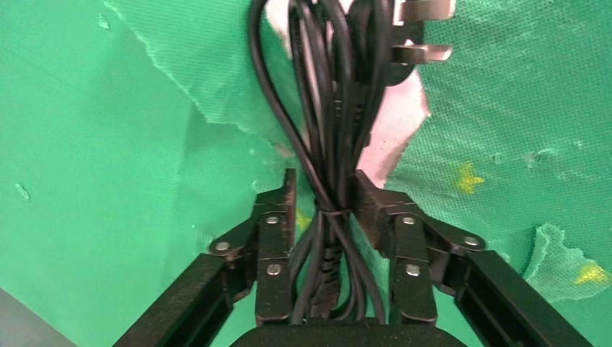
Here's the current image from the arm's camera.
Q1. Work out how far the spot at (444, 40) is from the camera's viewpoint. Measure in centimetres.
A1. 12.5 centimetres

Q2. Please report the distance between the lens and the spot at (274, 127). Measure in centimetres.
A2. 16.2 centimetres

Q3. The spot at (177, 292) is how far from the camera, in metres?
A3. 0.088 metres

